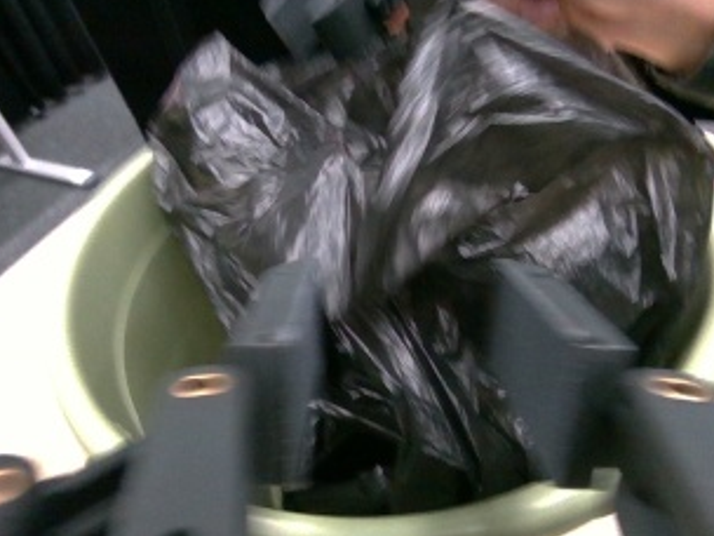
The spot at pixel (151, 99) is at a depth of 165.7cm.
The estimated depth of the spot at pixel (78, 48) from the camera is 238.7cm.
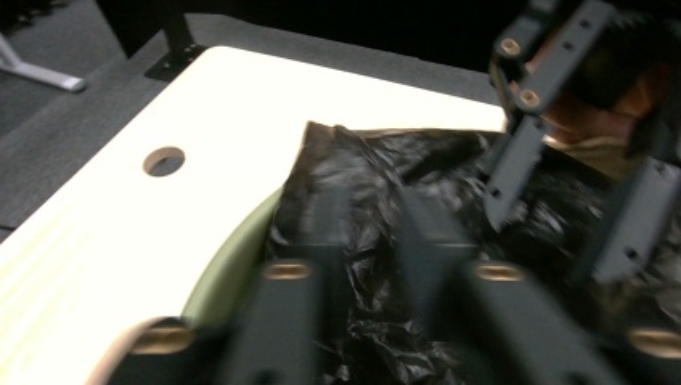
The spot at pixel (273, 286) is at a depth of 6.6cm.
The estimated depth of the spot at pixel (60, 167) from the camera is 128.0cm.
